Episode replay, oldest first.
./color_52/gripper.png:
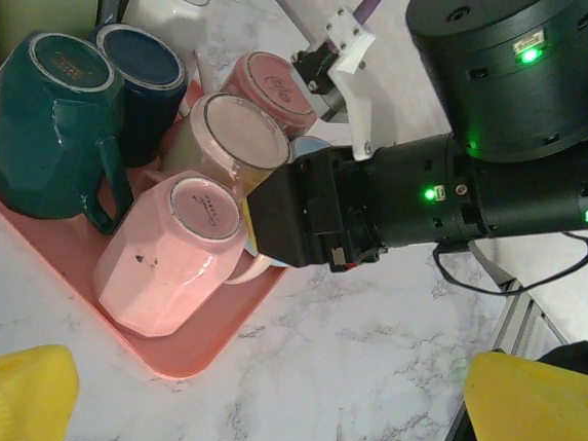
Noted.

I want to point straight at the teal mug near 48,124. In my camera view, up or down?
up
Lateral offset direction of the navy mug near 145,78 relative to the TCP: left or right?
left
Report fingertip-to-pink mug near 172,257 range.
approximately 146 millimetres
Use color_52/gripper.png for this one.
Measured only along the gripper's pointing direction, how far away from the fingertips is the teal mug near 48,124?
approximately 168 millimetres
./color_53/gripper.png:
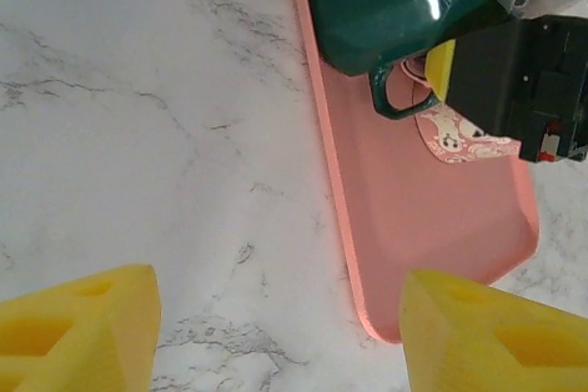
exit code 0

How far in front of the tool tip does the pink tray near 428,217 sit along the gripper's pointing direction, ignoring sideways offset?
approximately 234 millimetres
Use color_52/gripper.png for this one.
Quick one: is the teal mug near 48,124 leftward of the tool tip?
yep
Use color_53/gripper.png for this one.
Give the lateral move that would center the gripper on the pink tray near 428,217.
113 millimetres to the right
